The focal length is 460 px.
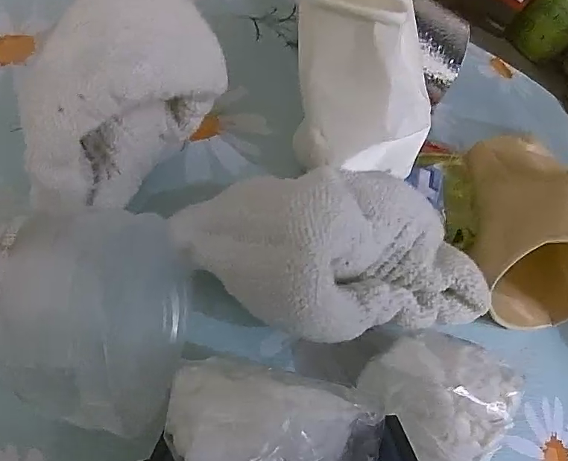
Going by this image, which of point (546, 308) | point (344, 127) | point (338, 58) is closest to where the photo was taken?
point (338, 58)

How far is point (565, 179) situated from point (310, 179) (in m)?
0.121

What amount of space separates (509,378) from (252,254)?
9.2 centimetres

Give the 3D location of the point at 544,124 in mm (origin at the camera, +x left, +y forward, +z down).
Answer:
(-200, 313, -91)

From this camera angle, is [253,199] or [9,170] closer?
[253,199]

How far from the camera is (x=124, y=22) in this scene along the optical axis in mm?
136

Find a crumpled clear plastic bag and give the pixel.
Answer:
(263, 450)

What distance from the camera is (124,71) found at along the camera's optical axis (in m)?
0.126

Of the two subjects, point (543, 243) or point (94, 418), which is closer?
point (94, 418)

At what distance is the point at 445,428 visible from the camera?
12.3 centimetres

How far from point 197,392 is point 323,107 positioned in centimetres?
10.0

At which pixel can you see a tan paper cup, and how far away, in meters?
(531, 234), 0.153 meters

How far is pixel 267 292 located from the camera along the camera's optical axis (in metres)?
0.118

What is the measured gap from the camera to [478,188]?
19.6cm

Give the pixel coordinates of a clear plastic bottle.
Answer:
[77, 323]

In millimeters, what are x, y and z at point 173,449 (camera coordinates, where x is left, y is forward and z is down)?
(26, 95, 49)

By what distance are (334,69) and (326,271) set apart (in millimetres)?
67

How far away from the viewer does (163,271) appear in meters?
0.119

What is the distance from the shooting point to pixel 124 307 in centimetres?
10.7

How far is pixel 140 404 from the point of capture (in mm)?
114
